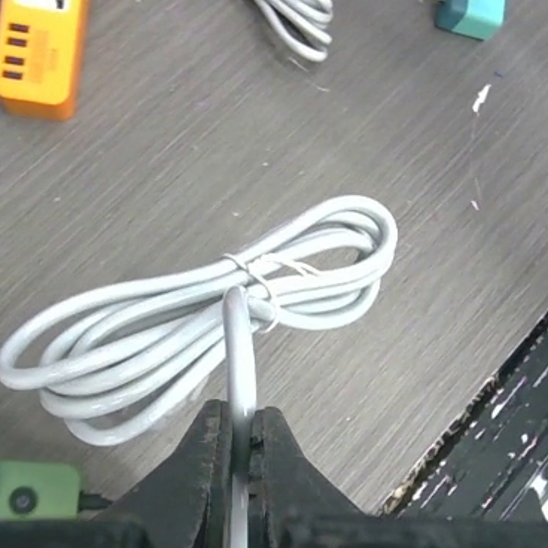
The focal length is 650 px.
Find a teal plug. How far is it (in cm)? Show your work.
Position in the image: (468, 17)
Edge pixels: (438, 6), (504, 6)
Apparent span = 504 - 438 = 66 px
Actual span ~ 5.0 cm
Distance = focal length * actual span / apparent span = 650 * 5.0 / 66 = 49.2 cm
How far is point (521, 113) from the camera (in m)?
0.51
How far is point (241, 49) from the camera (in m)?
0.47
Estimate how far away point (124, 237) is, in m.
0.44
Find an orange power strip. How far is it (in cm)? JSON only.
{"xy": [39, 46], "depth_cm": 41.0}
